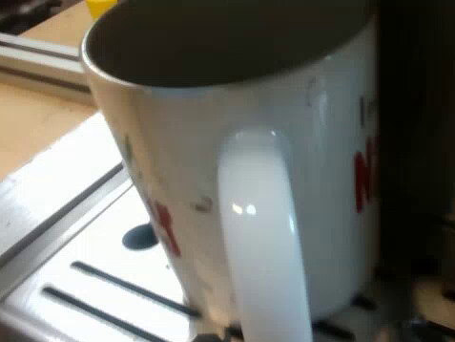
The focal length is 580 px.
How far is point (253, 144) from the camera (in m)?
0.144
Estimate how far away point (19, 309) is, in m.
0.231
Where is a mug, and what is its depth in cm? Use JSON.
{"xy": [238, 106], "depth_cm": 14.3}
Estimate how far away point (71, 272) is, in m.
0.242
